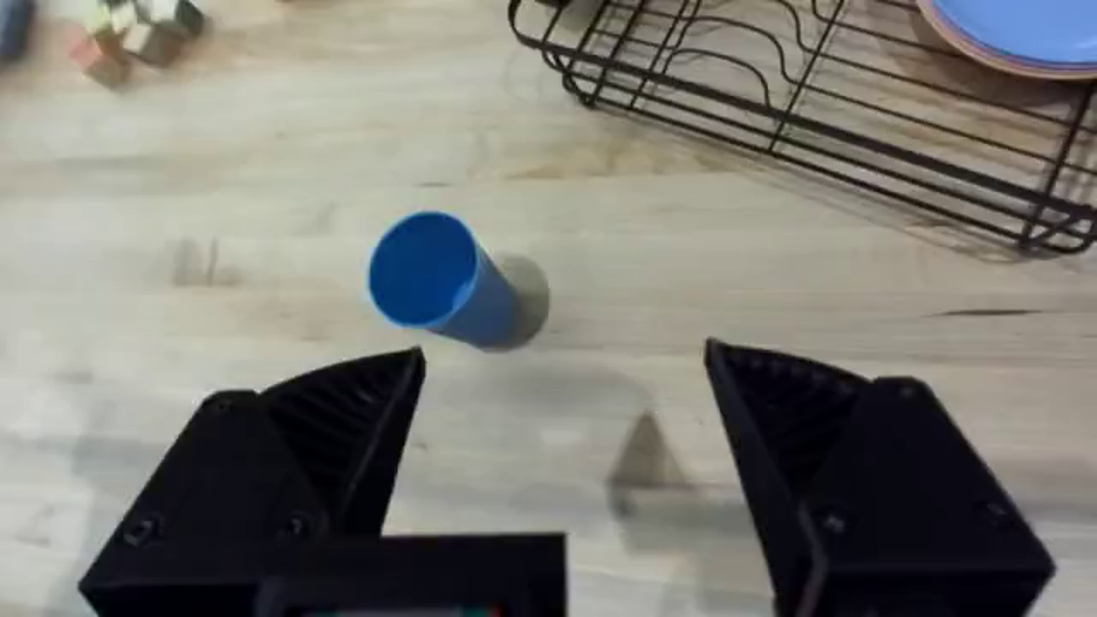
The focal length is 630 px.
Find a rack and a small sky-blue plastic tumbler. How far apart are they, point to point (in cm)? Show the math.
Rack: at (820, 83), depth: about 46.0 cm
Small sky-blue plastic tumbler: at (439, 288), depth: about 45.8 cm
Gap across the image: about 31.7 cm
Depth gap = 46.0 - 45.8 = 0.2 cm
Distance = sqrt(gap across the image^2 + depth gap^2) = sqrt(31.7^2 + 0.2^2) = 31.7 cm
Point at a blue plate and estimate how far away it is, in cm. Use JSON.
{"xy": [1041, 31], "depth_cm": 40.5}
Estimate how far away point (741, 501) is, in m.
0.398
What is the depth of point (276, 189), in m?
0.572
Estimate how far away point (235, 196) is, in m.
0.584
